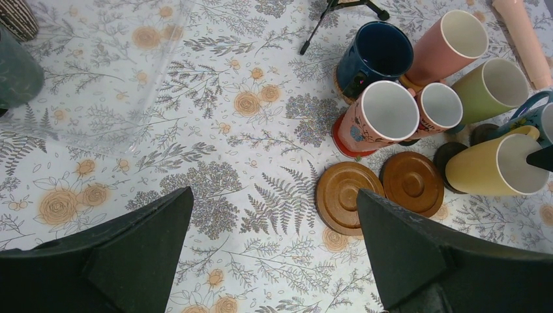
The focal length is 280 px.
Q: which is closer to the gripper's fingertips, the pink mug near (388, 122) or the yellow mug near (488, 171)? give the object's name.
A: pink mug
Q: Should the gripper translate right or left in the image frame to increase separation from the red coaster near (352, 154)?
A: left
